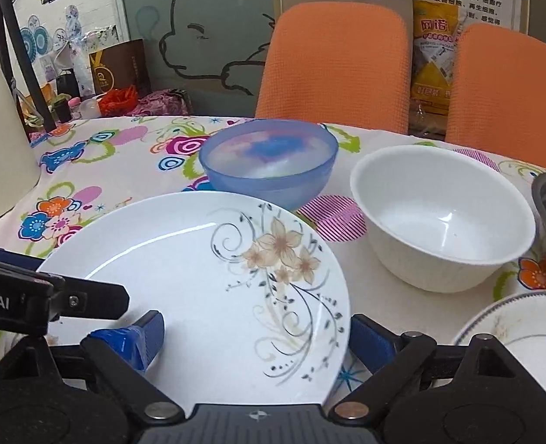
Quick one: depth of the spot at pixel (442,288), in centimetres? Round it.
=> The camera is separated from the spot at pixel (442,288) by 16 cm.
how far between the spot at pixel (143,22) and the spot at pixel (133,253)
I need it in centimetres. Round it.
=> From the spot at pixel (143,22) to the spot at pixel (133,253) it is 164 cm.
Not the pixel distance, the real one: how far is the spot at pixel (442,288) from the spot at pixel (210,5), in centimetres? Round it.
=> Taking depth into account, the spot at pixel (442,288) and the spot at pixel (210,5) are 149 cm apart.
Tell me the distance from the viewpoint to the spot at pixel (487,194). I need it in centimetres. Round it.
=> The distance from the camera to the spot at pixel (487,194) is 19 cm.
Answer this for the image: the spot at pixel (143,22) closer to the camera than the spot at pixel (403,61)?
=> no
